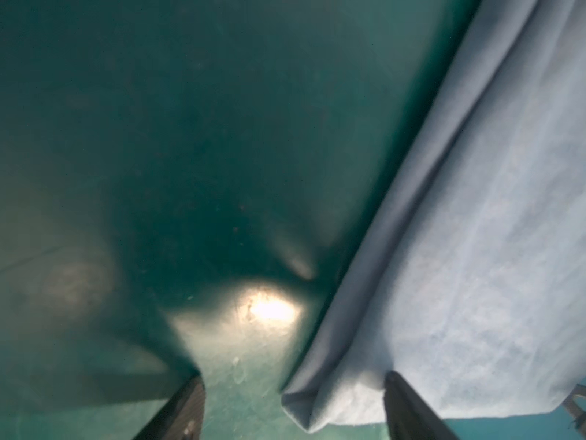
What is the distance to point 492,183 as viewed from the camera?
8.6 centimetres

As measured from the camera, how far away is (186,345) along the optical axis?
84 millimetres

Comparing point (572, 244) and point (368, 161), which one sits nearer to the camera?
point (368, 161)

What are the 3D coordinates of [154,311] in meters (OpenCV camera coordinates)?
(-0.043, 0.027, 0.076)

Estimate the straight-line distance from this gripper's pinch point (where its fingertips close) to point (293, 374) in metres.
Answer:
0.019

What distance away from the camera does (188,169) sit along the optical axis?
0.214 ft

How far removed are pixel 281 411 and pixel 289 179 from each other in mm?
105

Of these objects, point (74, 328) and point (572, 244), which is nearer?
point (74, 328)

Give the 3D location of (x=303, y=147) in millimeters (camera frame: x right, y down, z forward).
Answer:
(3, -20, 73)

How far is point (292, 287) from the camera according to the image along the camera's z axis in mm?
90

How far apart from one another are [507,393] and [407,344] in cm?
12.1

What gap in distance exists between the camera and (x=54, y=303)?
66mm

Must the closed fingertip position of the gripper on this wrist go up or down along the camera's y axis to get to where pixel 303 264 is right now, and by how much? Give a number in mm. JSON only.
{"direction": "up", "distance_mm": 40}

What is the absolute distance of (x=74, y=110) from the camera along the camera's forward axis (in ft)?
0.177

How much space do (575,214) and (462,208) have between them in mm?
75

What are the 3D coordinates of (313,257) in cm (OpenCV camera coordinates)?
(0.7, 1.3, 8.8)

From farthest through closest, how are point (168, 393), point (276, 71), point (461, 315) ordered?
point (461, 315) → point (168, 393) → point (276, 71)

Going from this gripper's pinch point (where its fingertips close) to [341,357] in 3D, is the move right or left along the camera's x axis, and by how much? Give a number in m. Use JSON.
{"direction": "right", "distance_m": 0.020}

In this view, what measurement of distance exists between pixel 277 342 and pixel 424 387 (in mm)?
83

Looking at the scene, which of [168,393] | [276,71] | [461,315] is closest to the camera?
[276,71]

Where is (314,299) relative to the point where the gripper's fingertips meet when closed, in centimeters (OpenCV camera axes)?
(0.8, -2.6, 0.4)

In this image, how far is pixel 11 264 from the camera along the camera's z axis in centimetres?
6.0

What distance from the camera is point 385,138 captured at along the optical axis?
80 mm

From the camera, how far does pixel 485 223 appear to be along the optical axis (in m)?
0.095

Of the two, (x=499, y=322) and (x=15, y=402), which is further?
(x=499, y=322)

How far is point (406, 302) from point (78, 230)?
0.108 m

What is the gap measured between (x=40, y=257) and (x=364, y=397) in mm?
122
